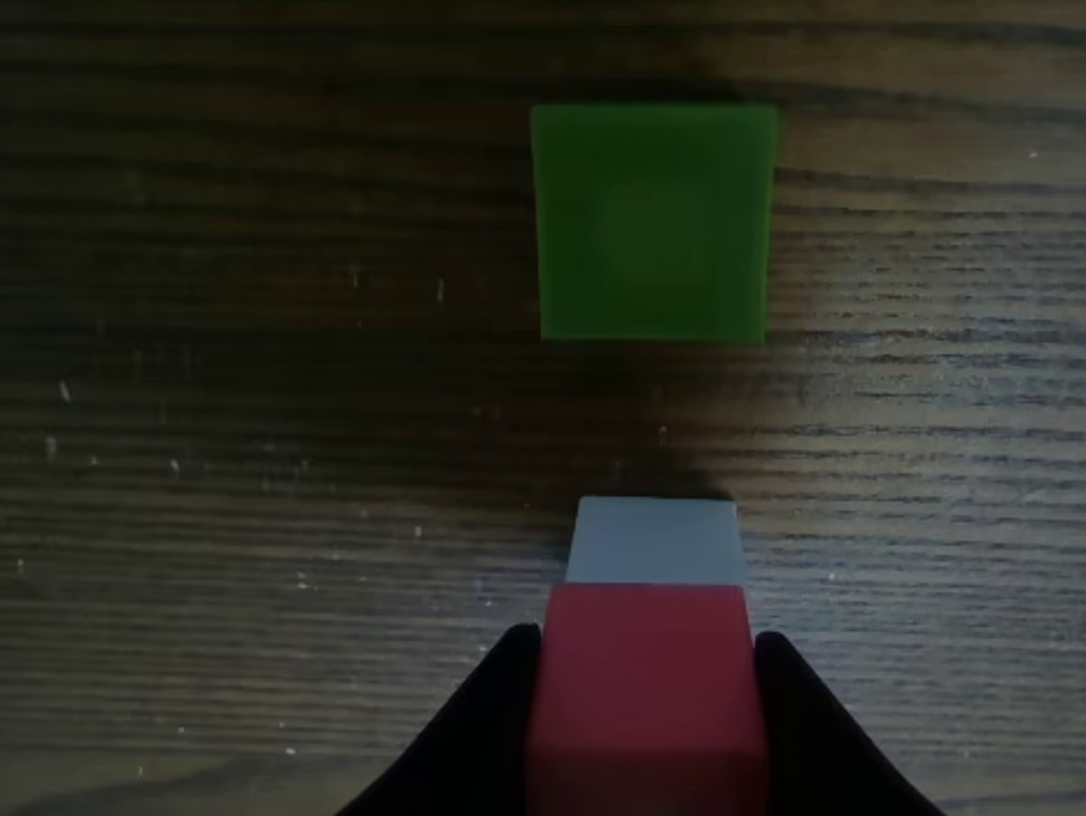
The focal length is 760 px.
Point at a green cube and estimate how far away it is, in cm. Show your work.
Location: (649, 171)
Edges: (653, 106), (653, 336)
Span in the image = 336 - 106 = 230 px
Physical span ~ 2.5 cm
Depth = focal length * physical span / span in the image = 760 * 2.5 / 230 = 8.3 cm
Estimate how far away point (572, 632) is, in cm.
9.3
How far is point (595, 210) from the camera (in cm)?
8.4
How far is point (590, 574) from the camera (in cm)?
11.0
